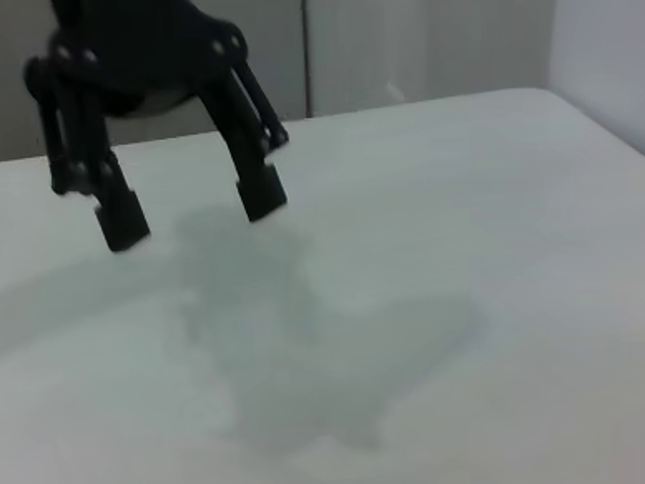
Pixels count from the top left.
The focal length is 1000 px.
distance from the spot at [506, 403] to the spot at [531, 391]? [inches]
Answer:
Approx. 0.7 inches.
Of the spot at [344, 137] and the spot at [165, 383], which has the smaller depth?
Answer:
The spot at [165, 383].
Guess how far the spot at [531, 391] is from the lens. [inches]
Answer:
Approx. 20.9 inches.
